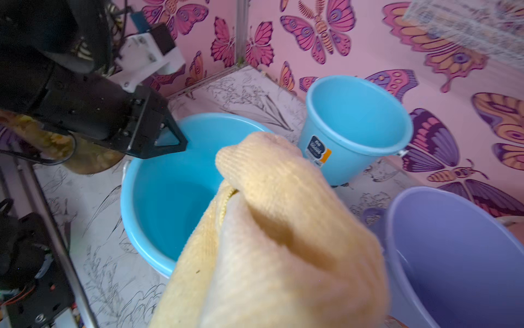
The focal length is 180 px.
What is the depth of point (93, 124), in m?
0.173
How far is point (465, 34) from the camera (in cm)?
35.7
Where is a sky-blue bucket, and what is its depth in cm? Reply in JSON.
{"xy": [186, 175], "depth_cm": 30.2}
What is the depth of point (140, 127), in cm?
18.9
